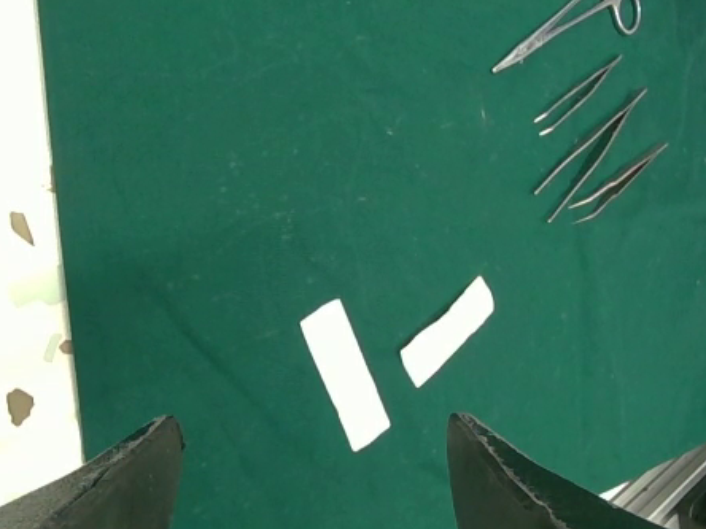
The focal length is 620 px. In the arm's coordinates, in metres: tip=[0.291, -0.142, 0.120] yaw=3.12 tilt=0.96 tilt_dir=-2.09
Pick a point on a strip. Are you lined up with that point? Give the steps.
Strip: at (326, 329)
Where the gripper would land, going straight down: (162, 372)
Error right in the picture ≈ 0.075 m
Error up in the picture ≈ 0.015 m
Picture right, in the arm's axes = (cos(yaw), sin(yaw)) = (cos(3.12), sin(3.12)) = (-1.000, 0.022)
Picture up, in the arm's axes = (-sin(yaw), cos(yaw)) = (-0.022, -1.000)
Move = error right × picture right + error up × picture up = 0.075 × (-1.000, 0.022) + 0.015 × (-0.022, -1.000) = (-0.075, -0.013) m
Target = tip + move = (0.291, -0.142) + (-0.075, -0.013) = (0.216, -0.155) m
Distance to move = √((-0.075)² + (-0.013)²) = 0.076 m
Lined up (within 0.02 m)? 0.076 ≥ 0.02, so no
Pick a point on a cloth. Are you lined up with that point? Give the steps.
Cloth: at (287, 131)
Where the gripper would land, going straight down: (162, 372)
Error right in the picture ≈ 0.053 m
Error up in the picture ≈ 0.100 m
Picture right, in the arm's axes = (cos(yaw), sin(yaw)) = (cos(3.12), sin(3.12)) = (-1.000, 0.022)
Picture up, in the arm's axes = (-sin(yaw), cos(yaw)) = (-0.022, -1.000)
Move = error right × picture right + error up × picture up = 0.053 × (-1.000, 0.022) + 0.100 × (-0.022, -1.000) = (-0.055, -0.099) m
Target = tip + move = (0.291, -0.142) + (-0.055, -0.099) = (0.236, -0.241) m
Distance to move = √((-0.055)² + (-0.099)²) = 0.113 m
Lined up (within 0.02 m)? 0.113 ≥ 0.02, so no
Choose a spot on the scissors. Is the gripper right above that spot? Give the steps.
Scissors: at (612, 0)
Where the gripper would land, going straight down: (162, 372)
Error right in the picture ≈ 0.293 m
Error up in the picture ≈ 0.222 m
Picture right, in the arm's axes = (cos(yaw), sin(yaw)) = (cos(3.12), sin(3.12)) = (-1.000, 0.022)
Picture up, in the arm's axes = (-sin(yaw), cos(yaw)) = (-0.022, -1.000)
Move = error right × picture right + error up × picture up = 0.293 × (-1.000, 0.022) + 0.222 × (-0.022, -1.000) = (-0.298, -0.216) m
Target = tip + move = (0.291, -0.142) + (-0.298, -0.216) = (-0.007, -0.358) m
Distance to move = √((-0.298)² + (-0.216)²) = 0.368 m
Lined up (within 0.02 m)? 0.368 ≥ 0.02, so no
